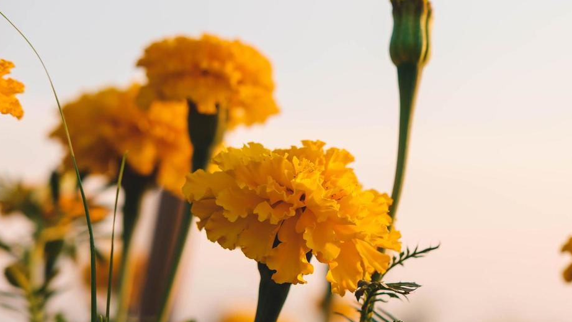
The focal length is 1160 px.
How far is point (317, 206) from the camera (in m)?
0.332
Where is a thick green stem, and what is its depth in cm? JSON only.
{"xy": [200, 160], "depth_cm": 44.9}
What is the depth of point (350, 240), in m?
0.339
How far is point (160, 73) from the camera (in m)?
0.461
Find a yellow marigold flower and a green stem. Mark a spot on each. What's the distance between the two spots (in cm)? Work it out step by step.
Yellow marigold flower: pixel (294, 212), depth ~ 33.5 cm
Green stem: pixel (365, 318), depth ~ 34.3 cm
Gap in the image plane ~ 3.7 cm
Depth gap = 34.3 - 33.5 = 0.8 cm
Straight-line distance = sqrt(gap in the image plane**2 + depth gap**2) = sqrt(3.7**2 + 0.8**2) = 3.8 cm
